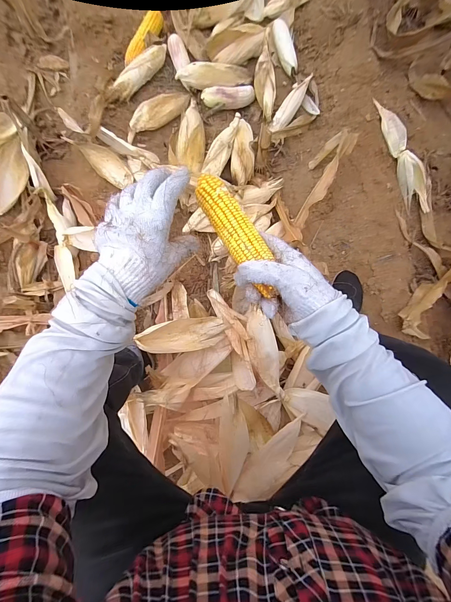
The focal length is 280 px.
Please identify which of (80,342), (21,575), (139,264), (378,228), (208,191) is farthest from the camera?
(378,228)

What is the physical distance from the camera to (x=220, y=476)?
1.982ft

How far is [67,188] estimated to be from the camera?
733mm

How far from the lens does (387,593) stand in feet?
0.696

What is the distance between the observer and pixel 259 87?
2.873 ft

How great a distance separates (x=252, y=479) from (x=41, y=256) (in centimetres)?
80.4

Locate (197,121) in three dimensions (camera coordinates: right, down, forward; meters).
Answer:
(-0.085, -0.554, 0.849)

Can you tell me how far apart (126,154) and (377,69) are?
0.888 metres

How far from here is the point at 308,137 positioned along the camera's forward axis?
0.919 metres

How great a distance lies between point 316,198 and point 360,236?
0.600 feet

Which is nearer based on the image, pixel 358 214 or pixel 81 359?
pixel 81 359

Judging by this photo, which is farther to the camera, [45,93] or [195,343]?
[45,93]

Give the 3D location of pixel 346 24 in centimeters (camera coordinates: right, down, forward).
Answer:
(39.1, -89.5, 89.2)

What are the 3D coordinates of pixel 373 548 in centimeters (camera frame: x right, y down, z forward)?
(14.8, 24.7, 27.4)

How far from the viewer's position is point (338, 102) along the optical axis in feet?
2.942

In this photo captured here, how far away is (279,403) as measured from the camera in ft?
2.275

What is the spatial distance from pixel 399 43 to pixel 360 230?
2.189ft

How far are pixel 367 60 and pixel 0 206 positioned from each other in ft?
4.087

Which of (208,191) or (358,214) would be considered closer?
(208,191)

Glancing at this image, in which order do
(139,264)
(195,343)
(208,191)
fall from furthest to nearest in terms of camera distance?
(195,343), (208,191), (139,264)

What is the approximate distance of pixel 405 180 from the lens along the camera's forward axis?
0.863 m

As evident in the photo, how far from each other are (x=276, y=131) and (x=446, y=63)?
24.51 inches

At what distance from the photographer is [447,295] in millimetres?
839
